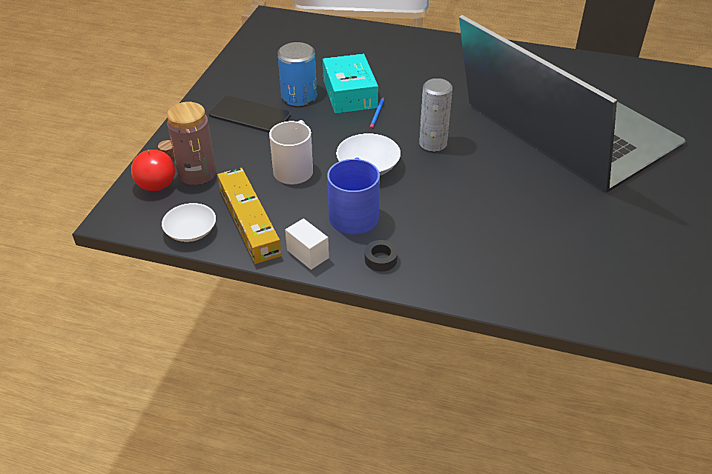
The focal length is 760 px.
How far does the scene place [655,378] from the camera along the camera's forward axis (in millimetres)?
1941

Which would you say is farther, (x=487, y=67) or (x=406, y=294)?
(x=487, y=67)

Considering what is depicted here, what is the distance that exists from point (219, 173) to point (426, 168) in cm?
37.9

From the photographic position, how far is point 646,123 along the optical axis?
148.8cm

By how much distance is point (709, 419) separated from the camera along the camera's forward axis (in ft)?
6.076

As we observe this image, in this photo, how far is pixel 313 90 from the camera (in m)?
1.545

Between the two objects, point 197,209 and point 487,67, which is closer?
point 197,209

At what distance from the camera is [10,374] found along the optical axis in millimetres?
1957

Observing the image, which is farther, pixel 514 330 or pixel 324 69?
pixel 324 69

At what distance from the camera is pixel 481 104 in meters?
1.512

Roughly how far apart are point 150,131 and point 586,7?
1582mm

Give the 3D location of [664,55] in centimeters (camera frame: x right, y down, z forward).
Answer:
(125.5, -74.0, 308.5)

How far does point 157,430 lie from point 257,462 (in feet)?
0.867

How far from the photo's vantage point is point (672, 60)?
3056mm

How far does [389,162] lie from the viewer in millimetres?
1407

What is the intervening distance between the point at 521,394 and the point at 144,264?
1137 mm

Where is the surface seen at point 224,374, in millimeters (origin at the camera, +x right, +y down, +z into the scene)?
(-339, 354, 1955)
